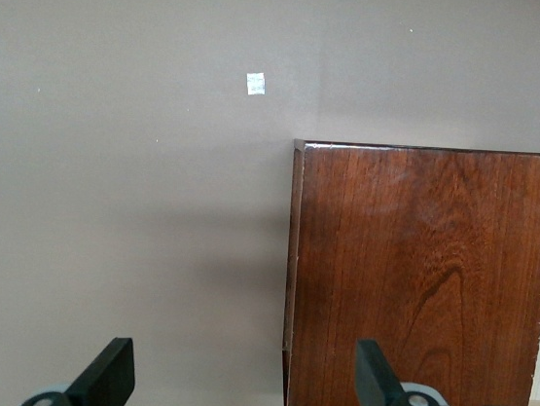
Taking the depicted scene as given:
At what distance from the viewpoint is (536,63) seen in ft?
1.76

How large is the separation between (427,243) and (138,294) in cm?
44.3

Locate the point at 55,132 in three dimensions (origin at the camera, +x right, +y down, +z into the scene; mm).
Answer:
(-316, -103, 555)

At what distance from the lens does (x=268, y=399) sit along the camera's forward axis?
62.6 cm

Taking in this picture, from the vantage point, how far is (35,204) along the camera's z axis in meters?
0.57

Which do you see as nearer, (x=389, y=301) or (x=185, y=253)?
(x=389, y=301)

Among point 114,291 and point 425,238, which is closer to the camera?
point 425,238

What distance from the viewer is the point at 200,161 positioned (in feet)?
1.84

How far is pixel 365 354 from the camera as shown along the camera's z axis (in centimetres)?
13.7

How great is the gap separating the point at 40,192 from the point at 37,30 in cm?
23.1

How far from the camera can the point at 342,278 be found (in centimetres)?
37.1

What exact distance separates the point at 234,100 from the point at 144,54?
0.465 feet

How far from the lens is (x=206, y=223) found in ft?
1.89

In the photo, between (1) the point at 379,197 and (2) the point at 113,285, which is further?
(2) the point at 113,285

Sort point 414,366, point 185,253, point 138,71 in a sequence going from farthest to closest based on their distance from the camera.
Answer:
point 185,253 → point 138,71 → point 414,366

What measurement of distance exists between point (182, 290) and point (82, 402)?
1.623ft

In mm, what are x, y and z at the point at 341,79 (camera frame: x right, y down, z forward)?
(102, -177, 542)

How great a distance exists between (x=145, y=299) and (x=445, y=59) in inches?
22.70

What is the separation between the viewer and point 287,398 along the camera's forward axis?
404 millimetres

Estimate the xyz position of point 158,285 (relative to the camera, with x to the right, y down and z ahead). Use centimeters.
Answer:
(-17.7, 13.1, 59.3)

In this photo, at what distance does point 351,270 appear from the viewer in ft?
1.21

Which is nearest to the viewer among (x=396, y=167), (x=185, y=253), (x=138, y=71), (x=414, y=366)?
(x=396, y=167)
